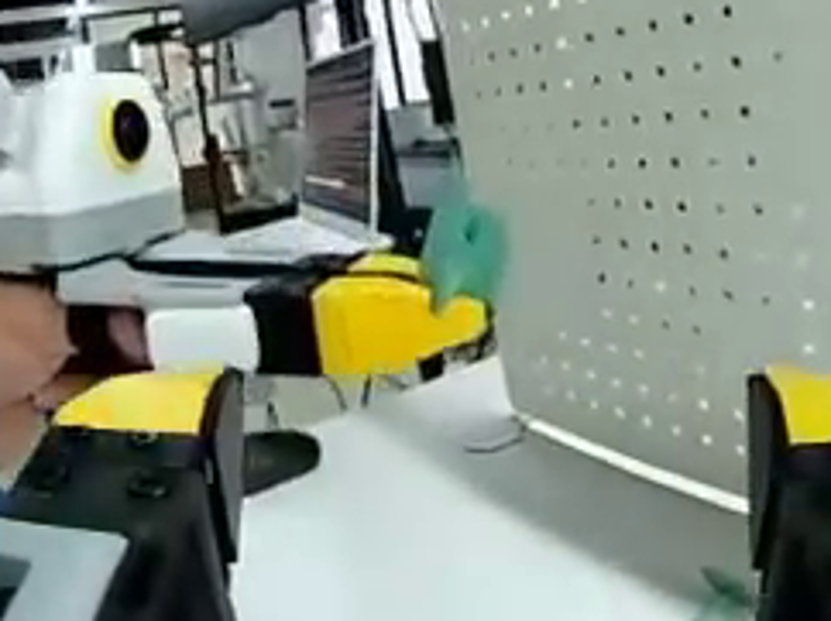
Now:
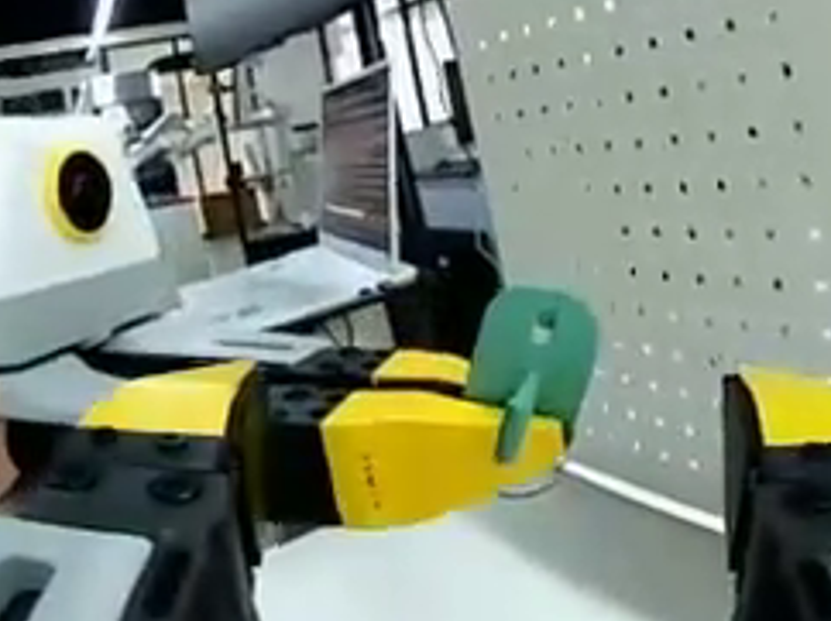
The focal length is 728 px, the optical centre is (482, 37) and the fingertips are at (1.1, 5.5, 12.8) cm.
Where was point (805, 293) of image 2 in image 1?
[781, 267]
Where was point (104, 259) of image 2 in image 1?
[143, 185]
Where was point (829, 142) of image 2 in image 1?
[804, 128]
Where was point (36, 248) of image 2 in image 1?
[93, 173]
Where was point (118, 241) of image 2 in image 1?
[153, 172]
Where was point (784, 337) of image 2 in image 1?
[763, 308]
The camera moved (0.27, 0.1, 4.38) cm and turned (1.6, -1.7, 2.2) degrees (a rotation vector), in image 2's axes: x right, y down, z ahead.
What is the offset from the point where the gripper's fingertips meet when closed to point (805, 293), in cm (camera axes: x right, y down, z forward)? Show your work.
In image 1: (781, 267)
Lens distortion: too large to triangulate
Depth ≈ 30.7 cm
Right of the camera ≈ 15.4 cm
Down from the camera ≈ 12.2 cm
Offset = (right, down, depth) - fingertips = (15.4, 12.2, 30.7) - (1.1, 5.5, 12.8) = (14.3, 6.7, 17.9) cm
Is that point where the fingertips would close? no
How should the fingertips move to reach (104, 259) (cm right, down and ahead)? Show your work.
In image 1: (143, 185)
Lens distortion: too large to triangulate
Depth ≈ 17.4 cm
Right of the camera ≈ -10.4 cm
Down from the camera ≈ 6.1 cm
Offset = (right, down, depth) - fingertips = (-10.4, 6.1, 17.4) - (1.1, 5.5, 12.8) = (-11.5, 0.6, 4.6) cm
Is that point where the fingertips would close? no
